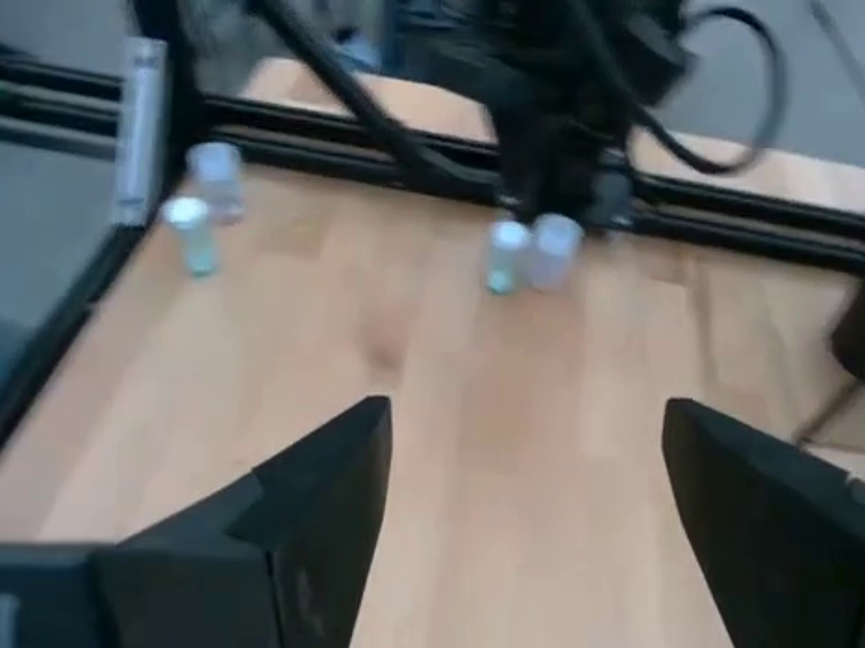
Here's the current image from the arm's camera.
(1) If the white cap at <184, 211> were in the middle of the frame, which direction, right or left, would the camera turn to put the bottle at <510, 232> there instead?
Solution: right
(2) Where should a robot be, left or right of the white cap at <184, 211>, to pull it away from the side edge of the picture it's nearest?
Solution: right
